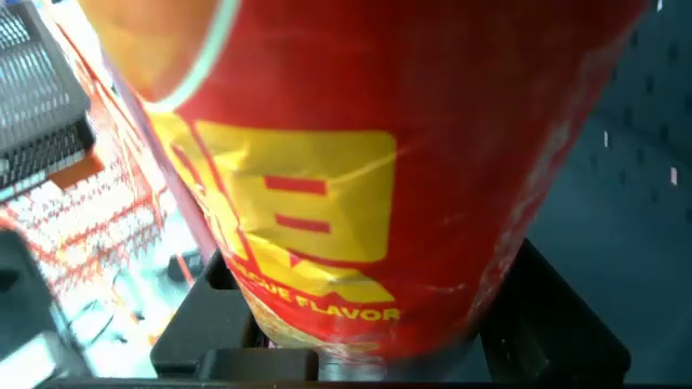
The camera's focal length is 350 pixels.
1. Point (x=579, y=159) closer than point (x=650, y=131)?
no
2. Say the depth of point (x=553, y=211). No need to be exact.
about 29 cm
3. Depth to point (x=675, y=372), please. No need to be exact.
about 22 cm
